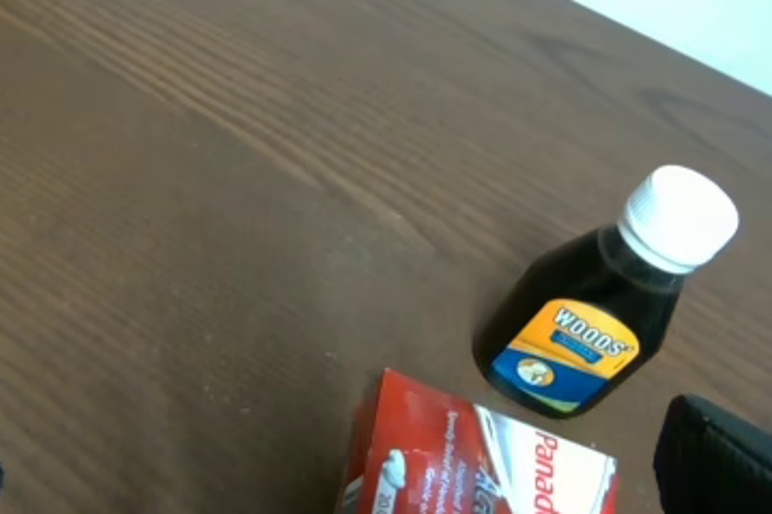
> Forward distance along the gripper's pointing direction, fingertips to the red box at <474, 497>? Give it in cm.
Roughly 8 centimeters
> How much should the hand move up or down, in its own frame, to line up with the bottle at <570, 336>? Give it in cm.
8 centimeters down
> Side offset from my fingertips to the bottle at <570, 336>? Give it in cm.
9 centimeters right
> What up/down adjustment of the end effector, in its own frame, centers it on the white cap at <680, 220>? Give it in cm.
3 centimeters down
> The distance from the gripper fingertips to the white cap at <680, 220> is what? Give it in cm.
Roughly 17 centimeters
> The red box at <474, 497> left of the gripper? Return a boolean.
False
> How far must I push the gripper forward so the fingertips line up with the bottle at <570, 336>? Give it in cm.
Roughly 13 centimeters
